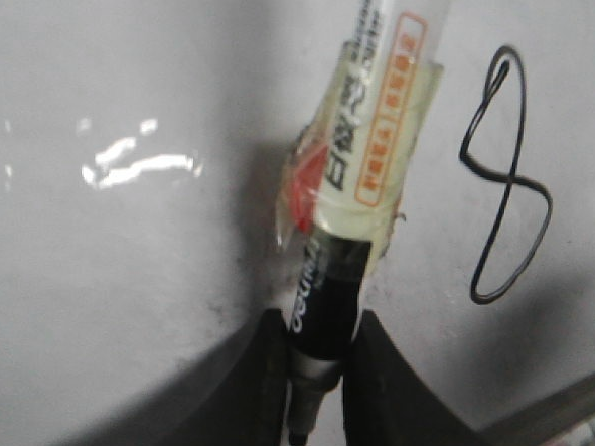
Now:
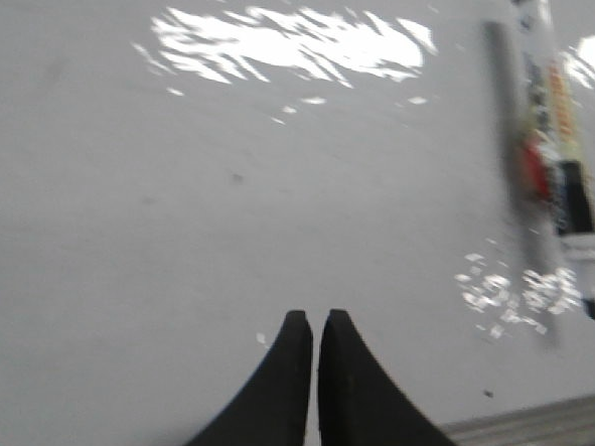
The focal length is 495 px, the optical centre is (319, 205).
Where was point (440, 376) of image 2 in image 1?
out of view
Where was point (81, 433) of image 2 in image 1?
out of view
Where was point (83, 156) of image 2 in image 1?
out of view
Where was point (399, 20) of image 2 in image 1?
out of view
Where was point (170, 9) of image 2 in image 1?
out of view
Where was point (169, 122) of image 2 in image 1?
out of view
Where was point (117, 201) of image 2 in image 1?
out of view
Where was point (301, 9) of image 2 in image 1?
out of view
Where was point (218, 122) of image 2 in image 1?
out of view
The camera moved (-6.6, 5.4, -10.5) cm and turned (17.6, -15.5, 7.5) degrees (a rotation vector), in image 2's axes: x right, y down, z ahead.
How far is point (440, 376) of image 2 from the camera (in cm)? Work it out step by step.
Match in image 1: out of view, so can't triangulate
Depth by eye ≈ 19.4 cm
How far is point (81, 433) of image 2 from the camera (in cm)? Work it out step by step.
Match in image 1: out of view, so can't triangulate
Depth by eye ≈ 15.3 cm
